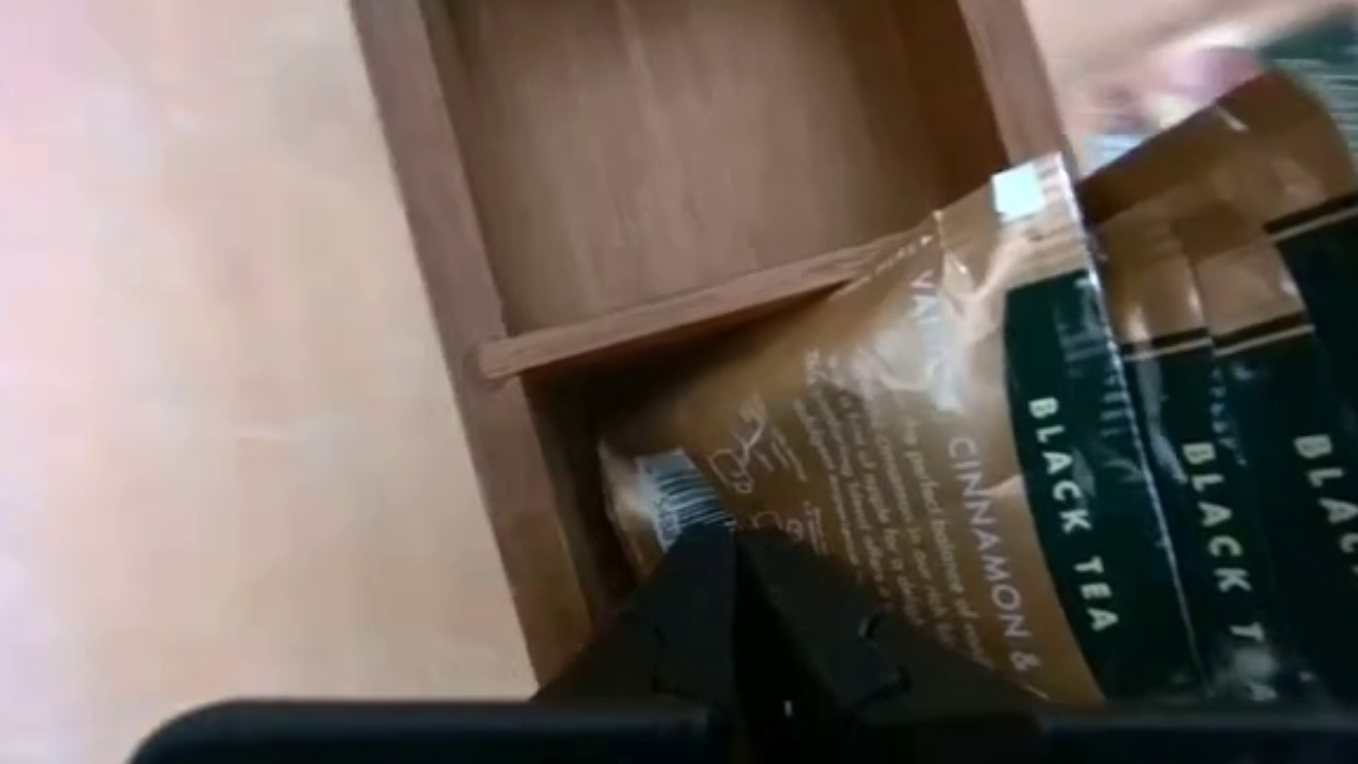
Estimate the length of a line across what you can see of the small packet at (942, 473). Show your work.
Actual span ≈ 5.9 cm
Endpoints: (634, 556), (1135, 422)
Apparent span = sqrt((1135 - 634)^2 + (556 - 422)^2) = 519 px
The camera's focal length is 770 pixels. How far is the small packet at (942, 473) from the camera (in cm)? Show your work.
Depth = focal length * actual span / apparent span = 770 * 5.9 / 519 = 8.8 cm
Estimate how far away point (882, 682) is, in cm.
6.2
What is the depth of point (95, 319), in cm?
12.6
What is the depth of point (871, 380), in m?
0.084
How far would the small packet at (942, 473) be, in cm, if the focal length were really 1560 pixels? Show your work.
Depth = focal length * actual span / apparent span = 1560 * 5.9 / 519 = 17.7 cm
